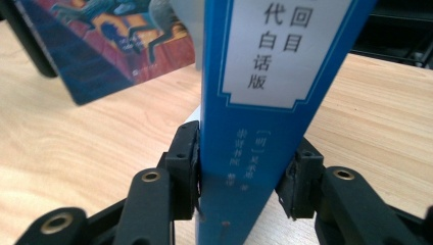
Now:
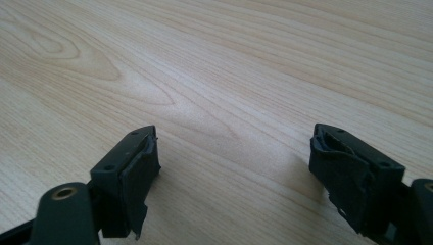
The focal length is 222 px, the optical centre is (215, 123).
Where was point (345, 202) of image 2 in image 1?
on the gripper
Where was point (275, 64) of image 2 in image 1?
out of view
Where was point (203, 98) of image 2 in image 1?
out of view
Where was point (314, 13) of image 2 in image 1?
out of view
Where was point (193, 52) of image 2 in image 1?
out of view
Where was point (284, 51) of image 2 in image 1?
out of view
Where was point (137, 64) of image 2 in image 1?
out of view
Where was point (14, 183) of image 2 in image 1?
out of view
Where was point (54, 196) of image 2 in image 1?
on the gripper
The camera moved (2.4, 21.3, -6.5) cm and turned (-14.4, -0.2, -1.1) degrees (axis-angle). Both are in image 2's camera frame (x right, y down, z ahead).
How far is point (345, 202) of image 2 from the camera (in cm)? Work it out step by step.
Same point in image 1: it moves with the camera, so can't triangulate
Depth by eye: about 7.2 cm
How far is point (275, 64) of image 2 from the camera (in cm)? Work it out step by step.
Same point in image 1: out of view, so can't triangulate
Depth by eye: about 14.0 cm
